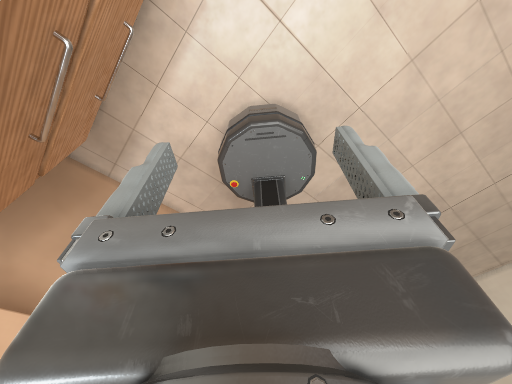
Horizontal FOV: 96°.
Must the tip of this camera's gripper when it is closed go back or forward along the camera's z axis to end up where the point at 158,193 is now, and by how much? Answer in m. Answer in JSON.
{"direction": "back", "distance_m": 0.026}

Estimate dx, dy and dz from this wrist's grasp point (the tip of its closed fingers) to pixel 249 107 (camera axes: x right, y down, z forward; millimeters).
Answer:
(-32, -410, 1046)

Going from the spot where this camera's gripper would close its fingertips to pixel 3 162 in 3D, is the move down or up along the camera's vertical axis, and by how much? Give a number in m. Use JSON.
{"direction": "up", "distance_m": 0.054}

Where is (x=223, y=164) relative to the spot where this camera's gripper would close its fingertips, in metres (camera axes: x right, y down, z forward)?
(-0.164, -0.110, 1.023)

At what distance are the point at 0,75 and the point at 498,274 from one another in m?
3.60

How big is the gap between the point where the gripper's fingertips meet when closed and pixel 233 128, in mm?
1020

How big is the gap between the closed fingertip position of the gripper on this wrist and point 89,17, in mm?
825

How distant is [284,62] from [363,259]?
1.25m

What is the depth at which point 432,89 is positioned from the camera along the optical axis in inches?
48.04

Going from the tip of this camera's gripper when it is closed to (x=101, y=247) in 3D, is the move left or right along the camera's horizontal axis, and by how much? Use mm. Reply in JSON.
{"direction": "left", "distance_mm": 45}

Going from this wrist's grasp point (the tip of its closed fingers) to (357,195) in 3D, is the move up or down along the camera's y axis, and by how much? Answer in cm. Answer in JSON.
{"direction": "down", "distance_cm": 3.3}

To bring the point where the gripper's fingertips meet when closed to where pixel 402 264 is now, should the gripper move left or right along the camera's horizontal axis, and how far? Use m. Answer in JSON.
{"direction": "right", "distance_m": 0.038}

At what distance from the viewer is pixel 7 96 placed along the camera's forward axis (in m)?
0.53

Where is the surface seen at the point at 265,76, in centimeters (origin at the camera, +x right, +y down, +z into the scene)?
(4.8, -58.1, 116.5)

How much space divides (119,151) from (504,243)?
320.0 centimetres

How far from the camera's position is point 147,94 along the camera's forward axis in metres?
1.21

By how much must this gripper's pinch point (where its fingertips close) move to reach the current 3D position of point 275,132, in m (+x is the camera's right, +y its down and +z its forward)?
(0.093, -0.246, 0.918)

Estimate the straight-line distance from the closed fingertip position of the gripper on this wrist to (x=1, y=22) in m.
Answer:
0.58

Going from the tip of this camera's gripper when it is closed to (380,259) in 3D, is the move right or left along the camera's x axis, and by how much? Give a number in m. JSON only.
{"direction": "right", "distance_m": 0.034}

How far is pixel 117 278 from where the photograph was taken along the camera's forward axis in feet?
0.20
